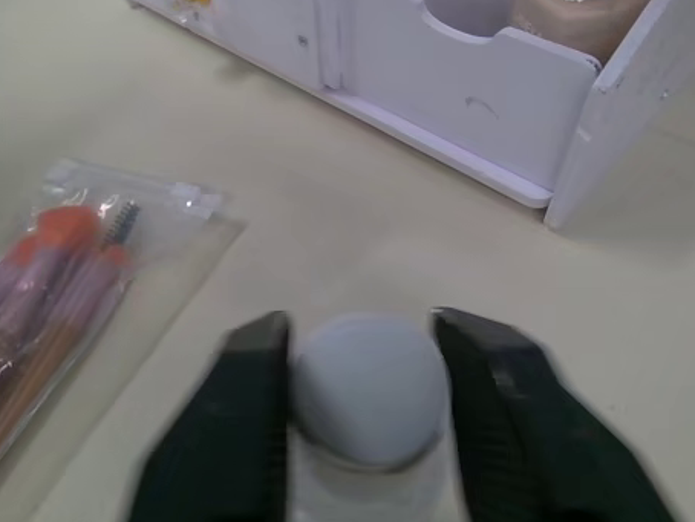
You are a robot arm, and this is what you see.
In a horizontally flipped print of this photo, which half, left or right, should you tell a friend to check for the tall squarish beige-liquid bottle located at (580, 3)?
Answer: Left.
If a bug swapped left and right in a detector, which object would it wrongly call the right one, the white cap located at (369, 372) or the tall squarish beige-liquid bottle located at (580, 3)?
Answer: The white cap.
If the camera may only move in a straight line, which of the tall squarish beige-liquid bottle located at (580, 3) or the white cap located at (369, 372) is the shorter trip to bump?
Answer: The white cap.
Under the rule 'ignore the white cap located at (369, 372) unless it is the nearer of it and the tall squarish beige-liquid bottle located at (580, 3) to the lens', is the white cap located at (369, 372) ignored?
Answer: No.
